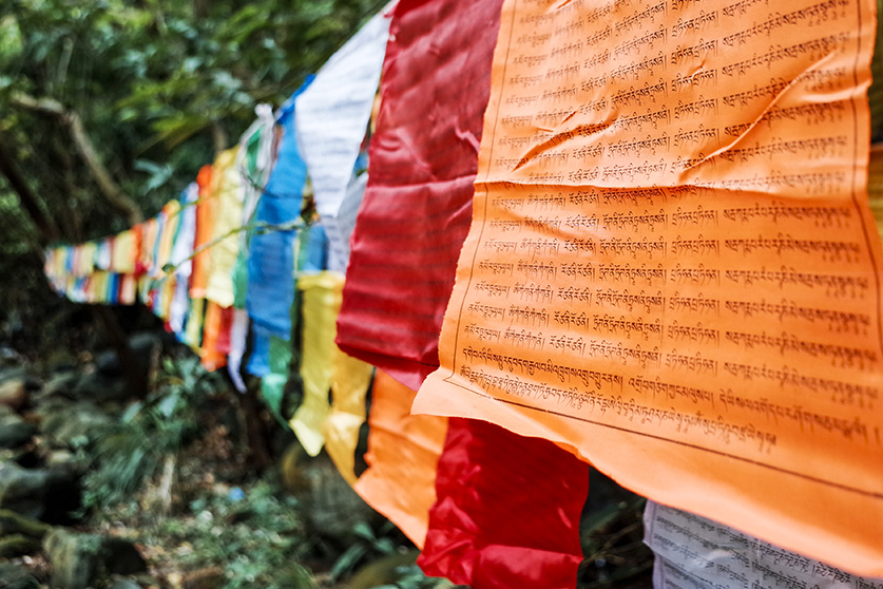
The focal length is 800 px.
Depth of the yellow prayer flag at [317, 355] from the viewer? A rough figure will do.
35 inches

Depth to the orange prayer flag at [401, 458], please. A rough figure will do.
29 inches

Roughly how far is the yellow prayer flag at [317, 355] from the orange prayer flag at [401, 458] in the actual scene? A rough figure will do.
8 inches

